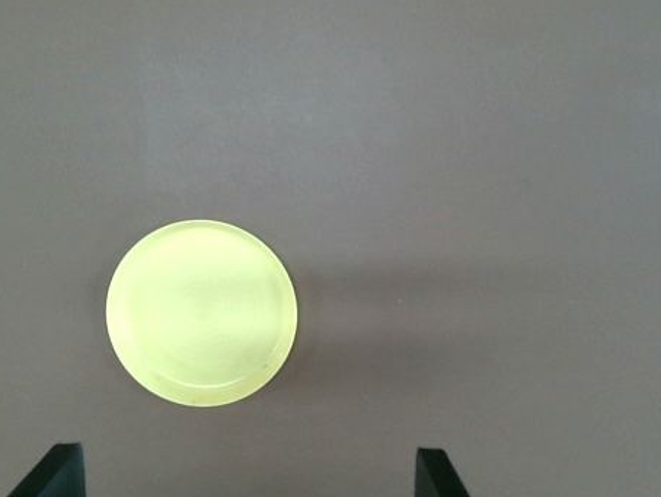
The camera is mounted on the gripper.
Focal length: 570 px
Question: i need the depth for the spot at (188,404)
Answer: approximately 54.6 centimetres

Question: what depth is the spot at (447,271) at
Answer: approximately 56.6 centimetres

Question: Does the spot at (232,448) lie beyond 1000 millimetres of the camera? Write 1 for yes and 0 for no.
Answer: 0

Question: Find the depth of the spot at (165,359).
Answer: approximately 55.4 centimetres

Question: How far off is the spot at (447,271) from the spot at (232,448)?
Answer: approximately 28.3 centimetres

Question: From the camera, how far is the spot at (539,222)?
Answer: approximately 56.7 centimetres

